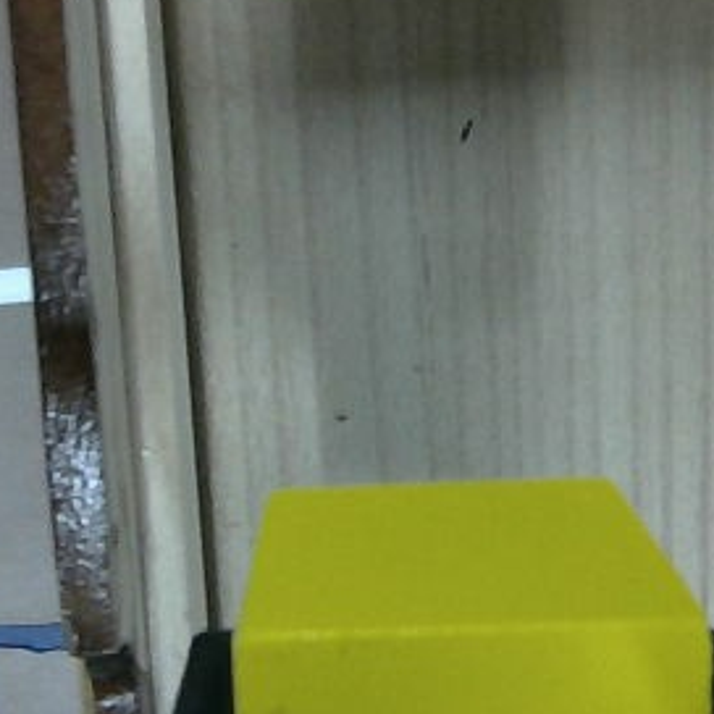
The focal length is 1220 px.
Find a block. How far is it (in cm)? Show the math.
Pixel: (473, 660)
Opposite edges: (237, 682), (710, 682)
Span in pixels = 710 - 237 = 473 px
Physical span ~ 4.9 cm
Distance = focal length * physical span / span in pixels = 1220 * 4.9 / 473 = 12.6 cm
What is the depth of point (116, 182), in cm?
23.3
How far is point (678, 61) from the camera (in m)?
0.279
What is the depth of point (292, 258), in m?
0.277
